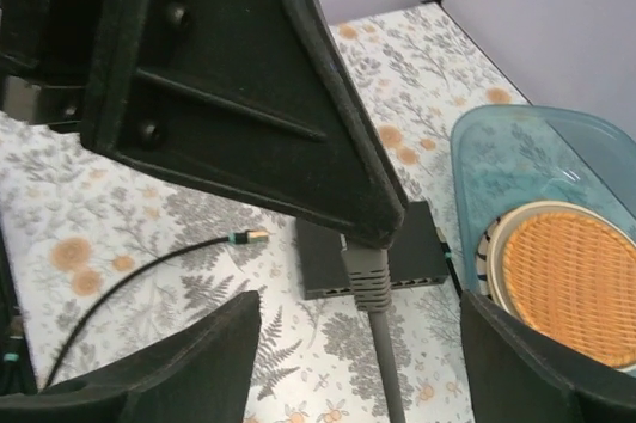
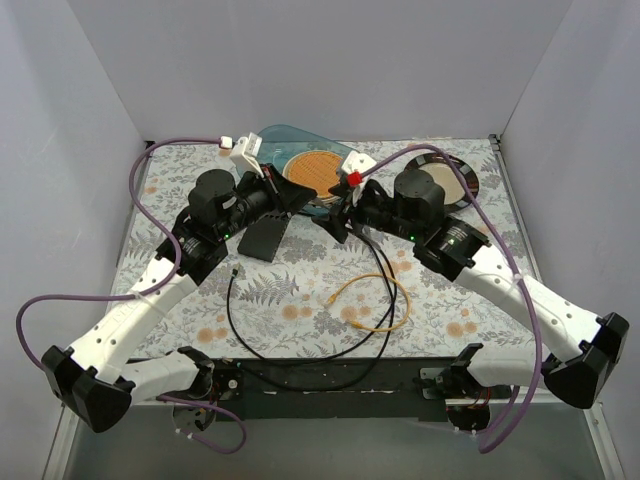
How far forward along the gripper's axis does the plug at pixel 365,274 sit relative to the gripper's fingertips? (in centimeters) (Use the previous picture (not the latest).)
0.6 cm.
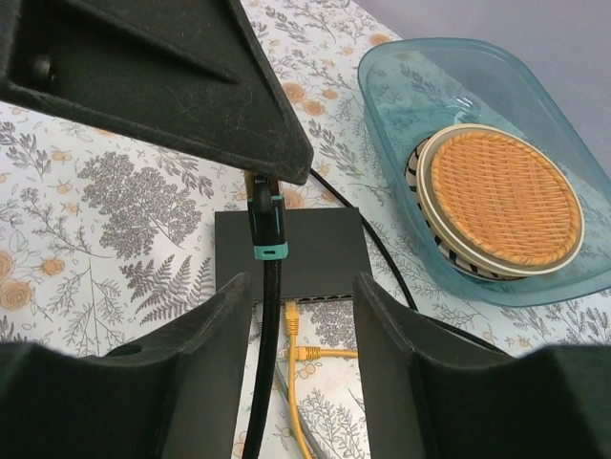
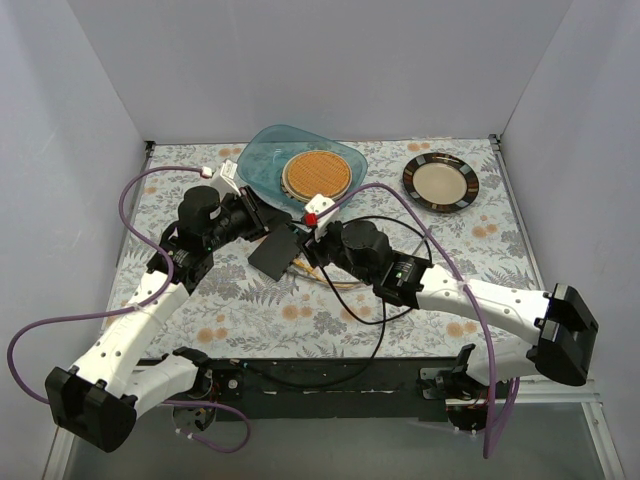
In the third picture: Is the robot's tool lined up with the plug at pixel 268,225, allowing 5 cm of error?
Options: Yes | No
Yes
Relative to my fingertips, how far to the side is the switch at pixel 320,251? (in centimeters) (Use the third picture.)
Right: 1.6 cm.
